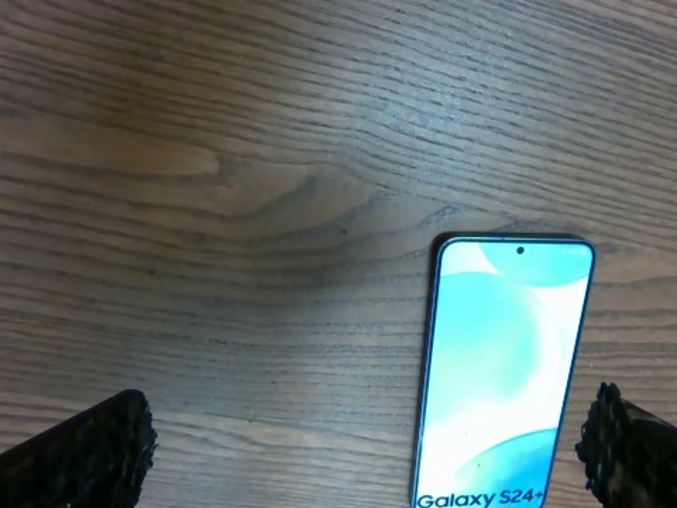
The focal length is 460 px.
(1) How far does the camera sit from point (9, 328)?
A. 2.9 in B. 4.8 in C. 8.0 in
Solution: C.
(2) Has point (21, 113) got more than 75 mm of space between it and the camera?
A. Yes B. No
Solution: A.
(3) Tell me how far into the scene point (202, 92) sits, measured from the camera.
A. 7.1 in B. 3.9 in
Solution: A.
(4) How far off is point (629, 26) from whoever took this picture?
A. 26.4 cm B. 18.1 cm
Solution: B.
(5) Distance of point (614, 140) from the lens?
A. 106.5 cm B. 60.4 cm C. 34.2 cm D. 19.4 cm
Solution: D.
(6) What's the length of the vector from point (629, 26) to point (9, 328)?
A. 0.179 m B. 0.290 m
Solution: B.
